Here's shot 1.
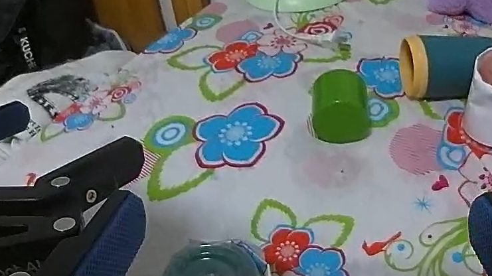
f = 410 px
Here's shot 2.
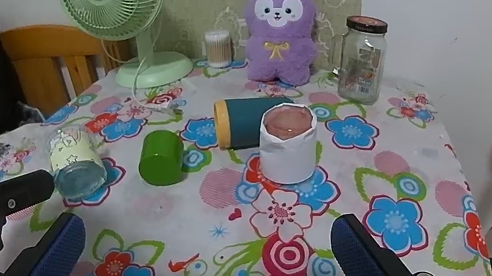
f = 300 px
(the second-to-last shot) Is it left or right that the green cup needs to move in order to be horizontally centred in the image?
left
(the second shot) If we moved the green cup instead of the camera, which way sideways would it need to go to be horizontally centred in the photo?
right
